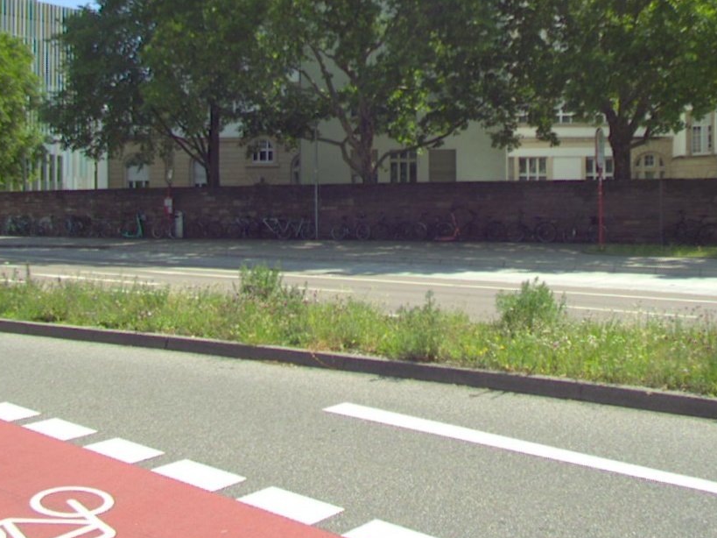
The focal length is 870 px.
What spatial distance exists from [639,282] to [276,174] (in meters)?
41.9

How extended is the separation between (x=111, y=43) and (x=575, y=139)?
35122 mm

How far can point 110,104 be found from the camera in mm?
33688

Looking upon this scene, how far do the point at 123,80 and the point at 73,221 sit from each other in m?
8.69

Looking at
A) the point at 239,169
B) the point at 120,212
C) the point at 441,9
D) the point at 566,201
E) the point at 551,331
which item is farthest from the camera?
the point at 239,169

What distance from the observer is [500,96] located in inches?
1377

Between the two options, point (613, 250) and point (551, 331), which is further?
point (613, 250)

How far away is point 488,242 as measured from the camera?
106ft

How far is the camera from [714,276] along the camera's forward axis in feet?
62.4

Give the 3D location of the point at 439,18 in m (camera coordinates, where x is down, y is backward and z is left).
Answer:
(-7.20, -25.41, -2.40)

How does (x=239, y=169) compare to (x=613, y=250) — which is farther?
(x=239, y=169)

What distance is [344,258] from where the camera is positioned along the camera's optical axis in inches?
1033

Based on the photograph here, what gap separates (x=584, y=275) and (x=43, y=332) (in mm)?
14215

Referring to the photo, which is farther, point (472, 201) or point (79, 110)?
point (79, 110)

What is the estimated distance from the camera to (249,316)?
27.4 feet

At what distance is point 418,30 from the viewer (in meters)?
26.6

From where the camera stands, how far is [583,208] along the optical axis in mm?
30798

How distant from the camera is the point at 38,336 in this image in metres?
9.18

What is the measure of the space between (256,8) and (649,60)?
46.1ft

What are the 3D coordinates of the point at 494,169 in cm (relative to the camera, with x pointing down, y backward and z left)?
(-489, -4406, -687)

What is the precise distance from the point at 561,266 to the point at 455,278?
2.78 meters

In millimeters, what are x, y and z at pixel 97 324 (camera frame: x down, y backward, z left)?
(550, -9101, 2709)

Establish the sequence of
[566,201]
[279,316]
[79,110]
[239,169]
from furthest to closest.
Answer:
1. [239,169]
2. [79,110]
3. [566,201]
4. [279,316]
